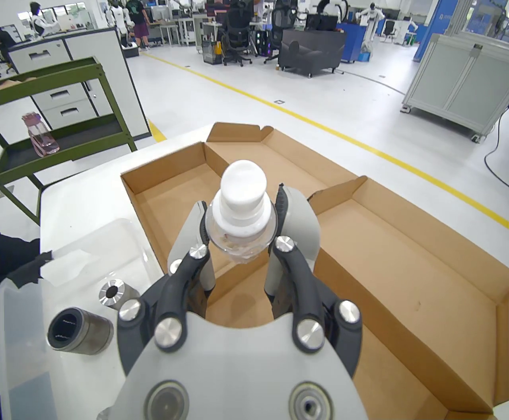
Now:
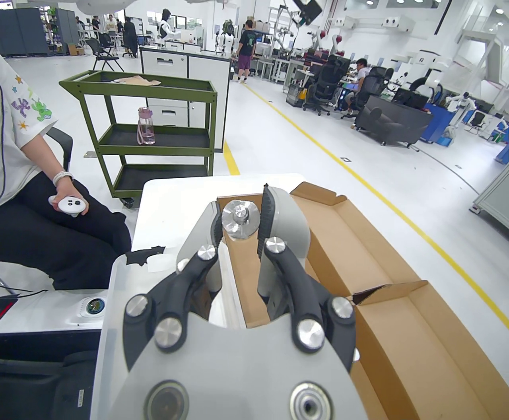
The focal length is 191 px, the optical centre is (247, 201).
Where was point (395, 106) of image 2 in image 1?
[309, 33]
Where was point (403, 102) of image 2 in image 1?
[315, 27]
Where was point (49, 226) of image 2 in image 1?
out of view
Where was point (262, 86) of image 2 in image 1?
[174, 53]
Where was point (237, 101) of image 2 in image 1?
[149, 76]
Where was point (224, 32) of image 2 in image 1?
[110, 6]
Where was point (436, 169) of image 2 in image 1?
[363, 85]
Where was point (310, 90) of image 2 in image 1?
[223, 41]
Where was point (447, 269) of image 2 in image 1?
[394, 169]
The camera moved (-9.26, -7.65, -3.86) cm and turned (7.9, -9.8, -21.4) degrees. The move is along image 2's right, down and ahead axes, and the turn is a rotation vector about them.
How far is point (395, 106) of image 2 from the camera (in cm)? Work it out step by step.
Same point in image 1: (309, 33)
Lens distortion: too large to triangulate
Depth ≈ 258.8 cm
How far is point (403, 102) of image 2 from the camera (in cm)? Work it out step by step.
Same point in image 1: (315, 27)
Lens distortion: too large to triangulate
Depth ≈ 261.1 cm
